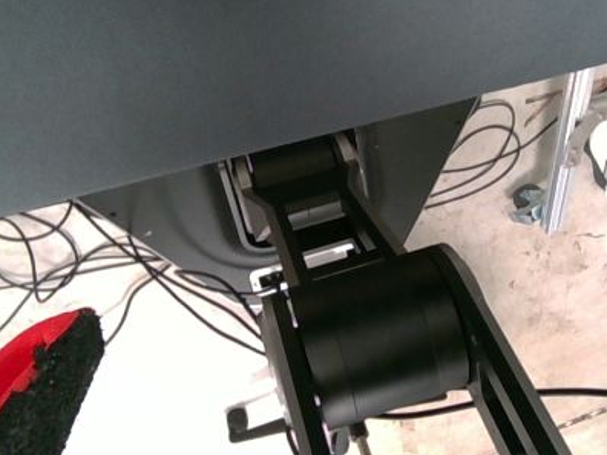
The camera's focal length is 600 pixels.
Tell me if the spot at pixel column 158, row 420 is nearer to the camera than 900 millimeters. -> No
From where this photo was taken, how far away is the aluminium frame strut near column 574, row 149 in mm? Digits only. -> 1163
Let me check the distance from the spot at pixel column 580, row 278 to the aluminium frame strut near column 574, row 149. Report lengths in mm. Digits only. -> 587
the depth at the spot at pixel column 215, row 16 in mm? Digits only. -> 149
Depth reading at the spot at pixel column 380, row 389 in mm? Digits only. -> 458
